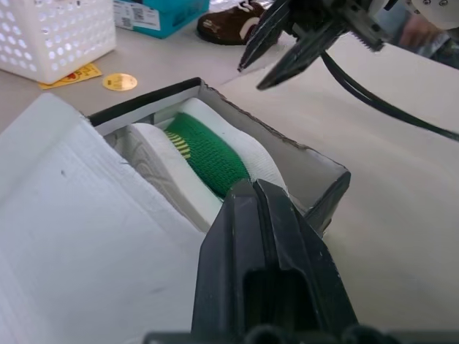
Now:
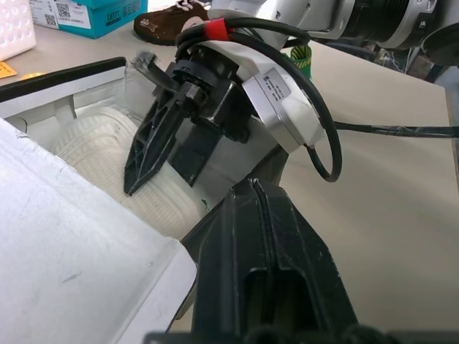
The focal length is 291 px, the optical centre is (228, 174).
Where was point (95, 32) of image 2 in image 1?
[163, 33]
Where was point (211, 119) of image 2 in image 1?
moved
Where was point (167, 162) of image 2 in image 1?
moved
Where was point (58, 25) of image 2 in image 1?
[133, 27]
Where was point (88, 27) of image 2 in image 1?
[158, 29]
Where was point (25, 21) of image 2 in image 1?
[110, 27]
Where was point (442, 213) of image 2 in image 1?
out of view
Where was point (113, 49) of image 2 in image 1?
[180, 49]
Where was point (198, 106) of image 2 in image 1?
moved
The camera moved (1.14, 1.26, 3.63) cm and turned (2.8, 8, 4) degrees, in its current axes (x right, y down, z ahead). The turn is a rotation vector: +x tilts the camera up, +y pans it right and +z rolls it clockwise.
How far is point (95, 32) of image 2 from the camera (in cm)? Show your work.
Match in image 1: (163, 33)
Lens distortion: small
Corrected for the turn = (163, 33) rotated by (-2.8, -8, -4) degrees = (111, 51)
Shift in y = 51 - 32 = 19 px
Pixels from centre = 51 - 174 = -123 px
Depth = (focal length * move down - pixels from centre * move ahead) / shift = (291 * 1.26 - (-123) * 3.63) / 19 = (366.66 - (-446.49)) / 19 = 813.15 / 19 = 42.8 cm
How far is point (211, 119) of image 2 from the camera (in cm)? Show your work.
Match in image 1: it moved, so can't triangulate
Estimated depth ≈ 17.4 cm
